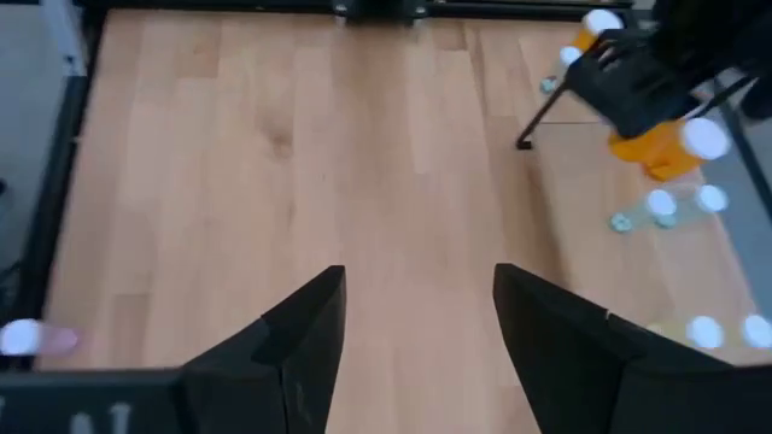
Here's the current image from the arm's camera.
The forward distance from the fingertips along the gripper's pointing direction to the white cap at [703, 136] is 29.4 cm.
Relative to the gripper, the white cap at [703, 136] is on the right.
